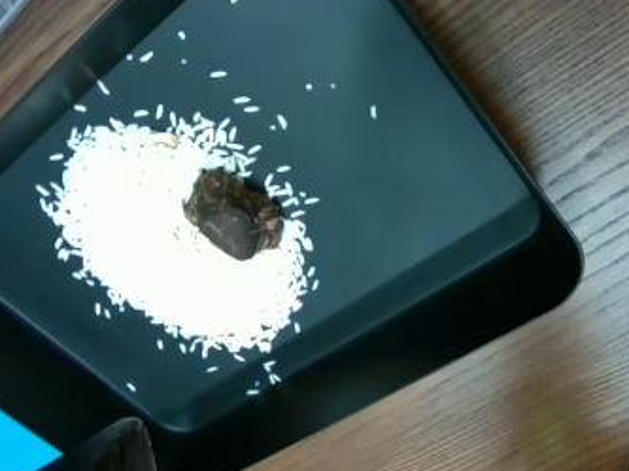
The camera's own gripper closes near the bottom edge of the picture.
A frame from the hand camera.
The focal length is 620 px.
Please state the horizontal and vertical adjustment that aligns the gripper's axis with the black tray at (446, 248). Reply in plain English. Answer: The alignment correction needed for the black tray at (446, 248) in the end effector's frame is 25 mm to the right and 54 mm down.
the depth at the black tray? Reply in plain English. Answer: The distance from the camera to the black tray comes out to 284 mm.
